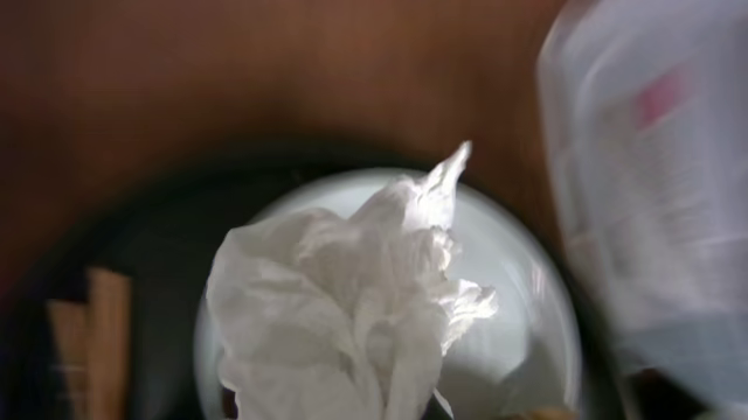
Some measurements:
Operator: From the tips of the fingers, how far forward along the approach axis is the grey plate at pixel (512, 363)?
Robot: About 98 mm
Operator: Is the grey plate higher or lower than the gripper's aim point in the wrist camera, and by what distance?
Robot: Down 109 mm
Operator: How far do the fingertips need to slide left or right to match up with the grey plate?
Robot: Right 85 mm
